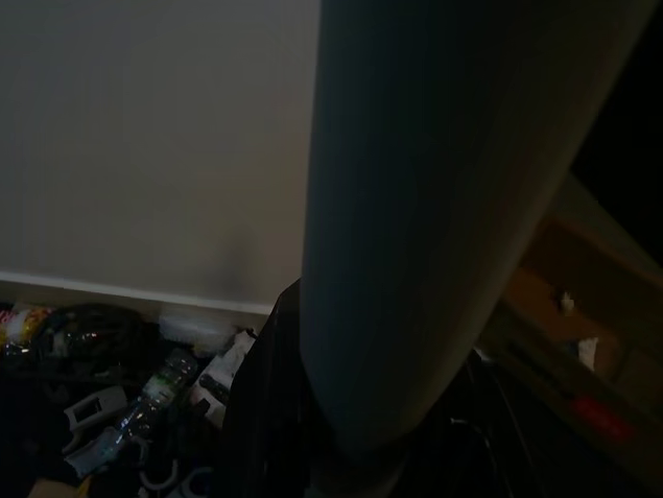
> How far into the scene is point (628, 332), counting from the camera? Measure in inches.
36.4 inches
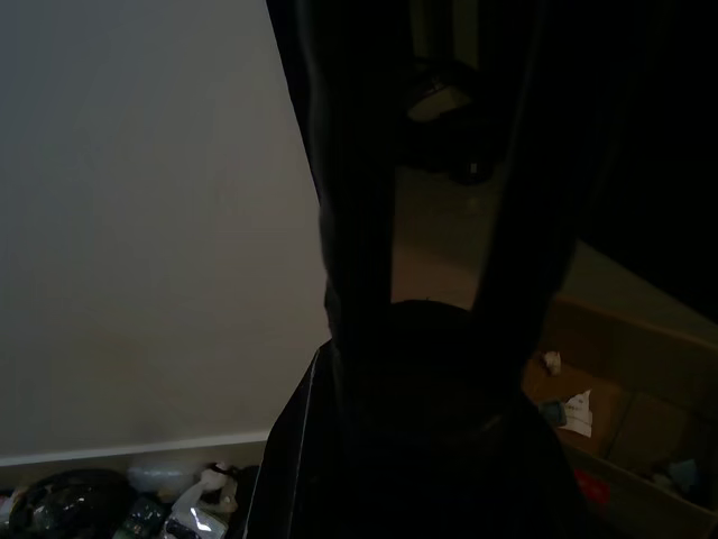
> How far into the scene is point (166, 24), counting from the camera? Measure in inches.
17.6 inches
